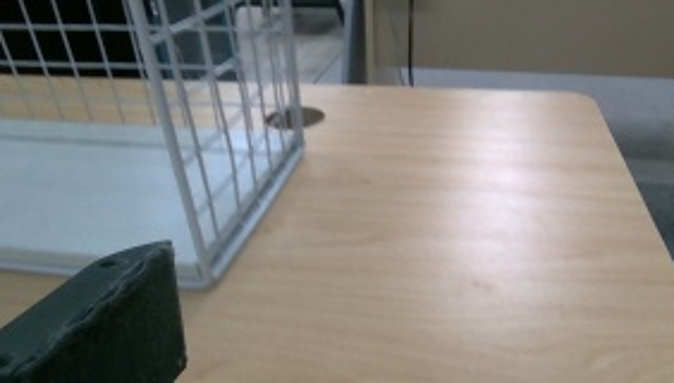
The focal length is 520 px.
the point at (646, 238)-the point at (338, 113) closer to camera ... The point at (646, 238)
the point at (402, 264) vs the point at (115, 367) closest ... The point at (115, 367)
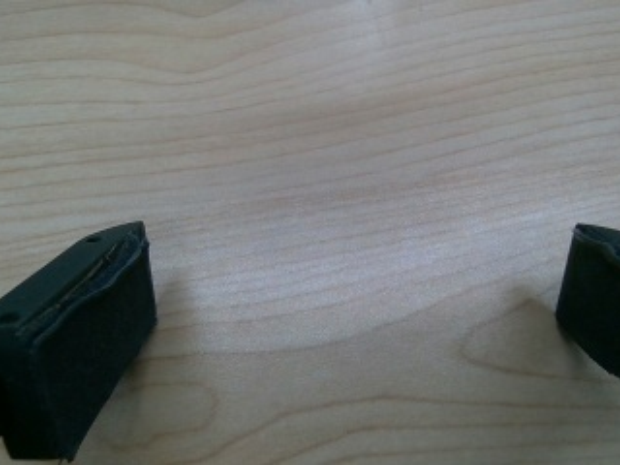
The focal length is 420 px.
the point at (105, 235) vs the point at (0, 258) closest ... The point at (105, 235)
